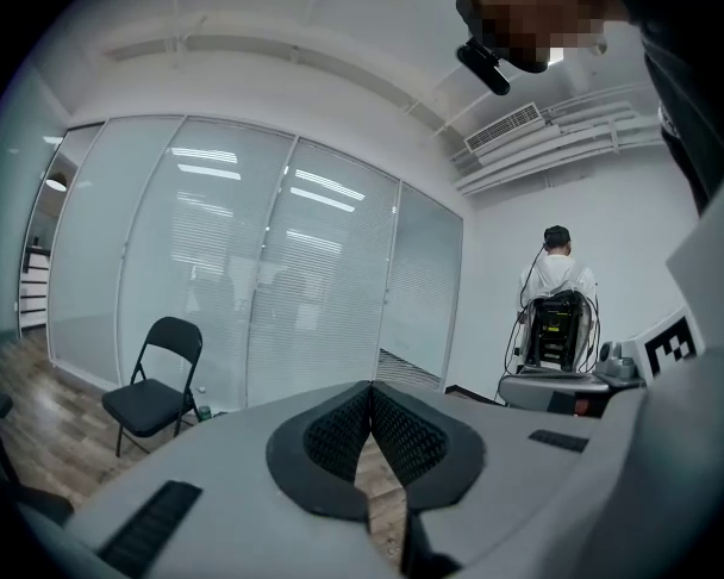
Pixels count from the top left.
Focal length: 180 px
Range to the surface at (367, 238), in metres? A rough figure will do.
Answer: It's about 1.58 m away.
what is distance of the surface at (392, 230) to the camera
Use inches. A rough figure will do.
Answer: It's roughly 67 in from the lens.
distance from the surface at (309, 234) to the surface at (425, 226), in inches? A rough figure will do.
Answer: Looks like 50 in.
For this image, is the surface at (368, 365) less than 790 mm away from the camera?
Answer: No.
